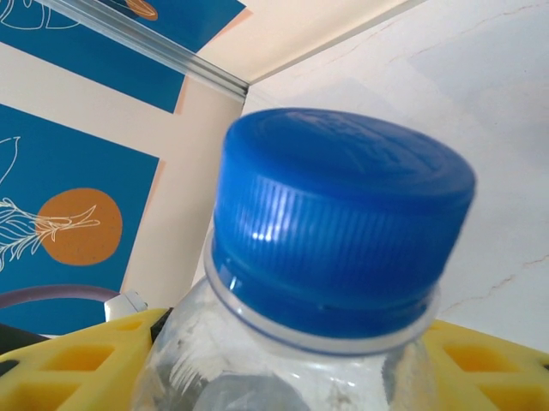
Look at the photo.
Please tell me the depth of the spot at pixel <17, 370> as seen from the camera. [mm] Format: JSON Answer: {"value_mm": 60}
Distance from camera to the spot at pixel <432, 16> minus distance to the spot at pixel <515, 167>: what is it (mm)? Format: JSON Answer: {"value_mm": 115}
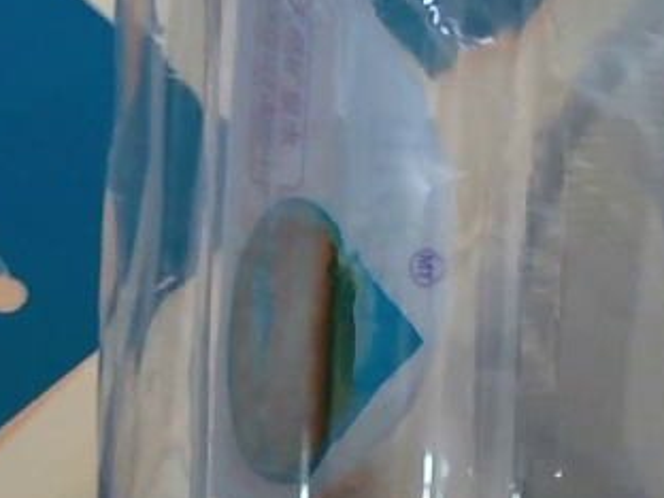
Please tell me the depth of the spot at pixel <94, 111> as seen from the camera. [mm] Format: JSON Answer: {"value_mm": 581}
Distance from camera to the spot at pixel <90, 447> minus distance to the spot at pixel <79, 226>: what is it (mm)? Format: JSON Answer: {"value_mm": 149}
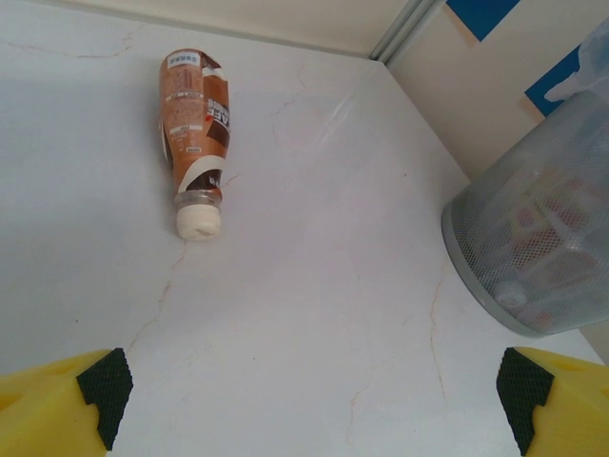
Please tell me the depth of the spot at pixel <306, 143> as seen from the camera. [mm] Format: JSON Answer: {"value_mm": 436}
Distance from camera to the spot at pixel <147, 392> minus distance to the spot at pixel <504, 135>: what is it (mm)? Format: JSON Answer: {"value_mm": -371}
